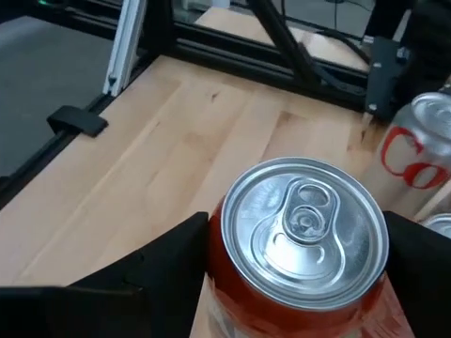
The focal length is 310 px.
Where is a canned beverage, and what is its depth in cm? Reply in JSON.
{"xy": [428, 145], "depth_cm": 22.6}
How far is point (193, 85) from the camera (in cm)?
40.7
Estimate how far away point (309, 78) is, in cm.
40.4
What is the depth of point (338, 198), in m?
0.102
